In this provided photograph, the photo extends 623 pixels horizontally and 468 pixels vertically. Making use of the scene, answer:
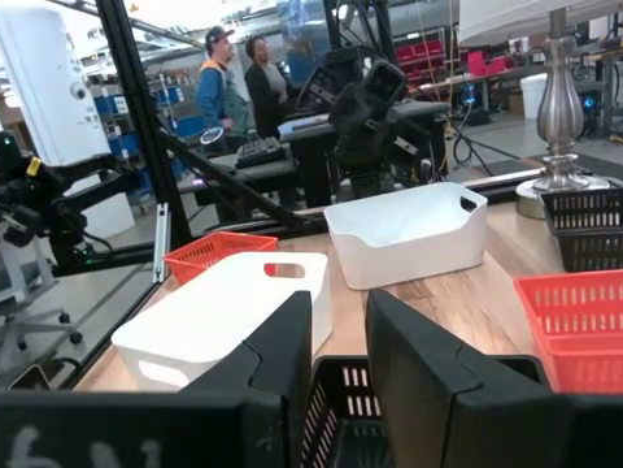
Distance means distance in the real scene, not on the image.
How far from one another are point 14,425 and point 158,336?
1.406 ft

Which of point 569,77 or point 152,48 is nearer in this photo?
point 569,77

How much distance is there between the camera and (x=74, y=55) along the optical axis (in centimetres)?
345.8

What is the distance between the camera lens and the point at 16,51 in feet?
10.03

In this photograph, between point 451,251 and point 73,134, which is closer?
point 451,251

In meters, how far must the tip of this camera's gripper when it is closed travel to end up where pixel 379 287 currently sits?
0.44

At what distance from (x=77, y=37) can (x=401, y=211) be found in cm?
404.6

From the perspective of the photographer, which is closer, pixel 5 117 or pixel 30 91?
pixel 30 91

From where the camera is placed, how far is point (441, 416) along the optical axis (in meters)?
0.06

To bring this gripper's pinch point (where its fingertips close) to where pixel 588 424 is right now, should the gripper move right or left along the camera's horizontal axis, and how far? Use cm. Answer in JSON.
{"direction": "right", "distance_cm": 1.7}

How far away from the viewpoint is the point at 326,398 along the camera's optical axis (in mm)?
306

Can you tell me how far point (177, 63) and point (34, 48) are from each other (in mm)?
1152

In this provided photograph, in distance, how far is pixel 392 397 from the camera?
0.09 m

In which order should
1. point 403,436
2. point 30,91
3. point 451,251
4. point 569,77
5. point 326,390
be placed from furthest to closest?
point 30,91, point 569,77, point 451,251, point 326,390, point 403,436

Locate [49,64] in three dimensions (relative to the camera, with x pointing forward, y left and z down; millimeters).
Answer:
(3271, 2100, -1359)

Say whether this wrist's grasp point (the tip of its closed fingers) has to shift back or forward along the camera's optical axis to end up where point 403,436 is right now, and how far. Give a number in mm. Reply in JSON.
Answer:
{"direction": "back", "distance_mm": 26}

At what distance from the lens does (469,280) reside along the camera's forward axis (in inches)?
19.40

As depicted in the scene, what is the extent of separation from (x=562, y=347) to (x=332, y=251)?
14.99 inches

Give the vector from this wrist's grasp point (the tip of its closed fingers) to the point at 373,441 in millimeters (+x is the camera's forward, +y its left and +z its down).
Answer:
(171, -34, 120)

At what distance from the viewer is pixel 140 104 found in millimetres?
705

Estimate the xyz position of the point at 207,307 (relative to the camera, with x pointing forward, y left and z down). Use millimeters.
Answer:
(491, 124, 87)

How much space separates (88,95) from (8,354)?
8.542 feet

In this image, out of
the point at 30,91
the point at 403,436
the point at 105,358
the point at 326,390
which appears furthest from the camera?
the point at 30,91

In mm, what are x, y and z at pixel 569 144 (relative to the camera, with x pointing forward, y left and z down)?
(662, -401, -138)

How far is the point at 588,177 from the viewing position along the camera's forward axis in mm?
687

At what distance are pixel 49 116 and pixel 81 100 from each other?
32.9 cm

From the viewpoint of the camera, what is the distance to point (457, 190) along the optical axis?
2.009 feet
